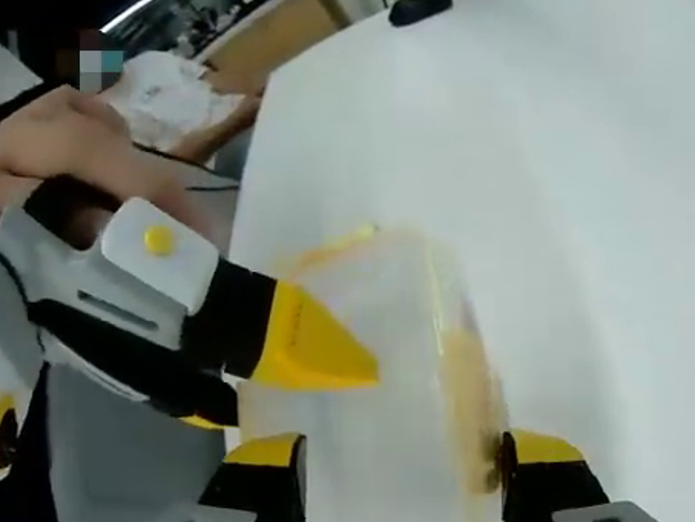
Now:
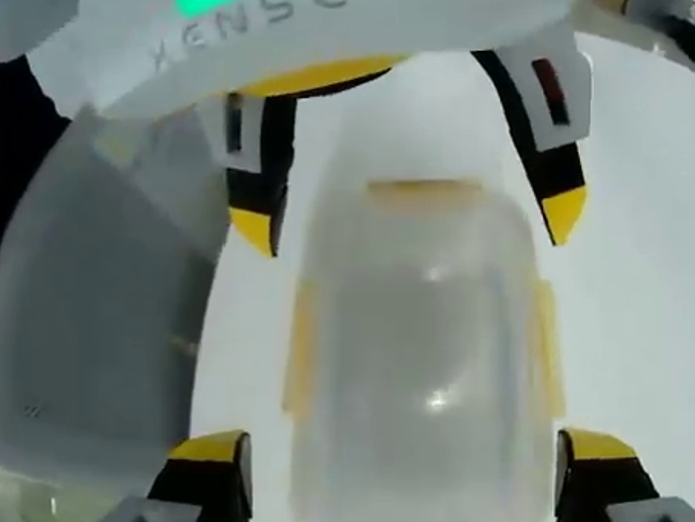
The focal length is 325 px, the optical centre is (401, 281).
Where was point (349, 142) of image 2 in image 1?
[303, 191]
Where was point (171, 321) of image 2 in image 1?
hidden
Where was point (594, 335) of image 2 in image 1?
[591, 335]
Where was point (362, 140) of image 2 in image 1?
[314, 185]
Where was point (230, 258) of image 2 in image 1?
hidden
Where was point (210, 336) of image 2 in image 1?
hidden
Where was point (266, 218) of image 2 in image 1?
moved
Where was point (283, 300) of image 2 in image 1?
hidden
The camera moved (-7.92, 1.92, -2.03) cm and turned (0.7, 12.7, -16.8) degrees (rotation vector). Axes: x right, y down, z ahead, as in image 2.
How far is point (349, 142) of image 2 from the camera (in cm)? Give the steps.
Same point in image 1: (303, 191)
Lens distortion: too large to triangulate
Estimated depth ~ 29.7 cm
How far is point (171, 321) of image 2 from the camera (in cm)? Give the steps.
Same point in image 1: hidden, so can't triangulate
Estimated depth ~ 22.5 cm
